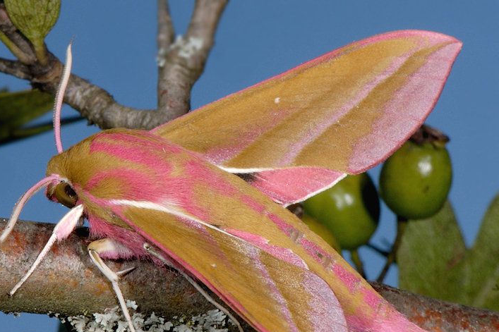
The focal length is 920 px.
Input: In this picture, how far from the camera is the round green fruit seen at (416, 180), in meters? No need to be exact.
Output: 0.10m
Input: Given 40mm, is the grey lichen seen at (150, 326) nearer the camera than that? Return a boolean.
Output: false
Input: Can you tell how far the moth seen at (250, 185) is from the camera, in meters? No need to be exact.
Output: 0.08m
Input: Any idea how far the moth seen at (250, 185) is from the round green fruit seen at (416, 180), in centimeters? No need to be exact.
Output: 3cm
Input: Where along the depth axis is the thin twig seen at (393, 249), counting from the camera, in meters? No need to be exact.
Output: 0.11m
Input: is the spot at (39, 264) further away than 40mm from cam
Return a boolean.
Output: true
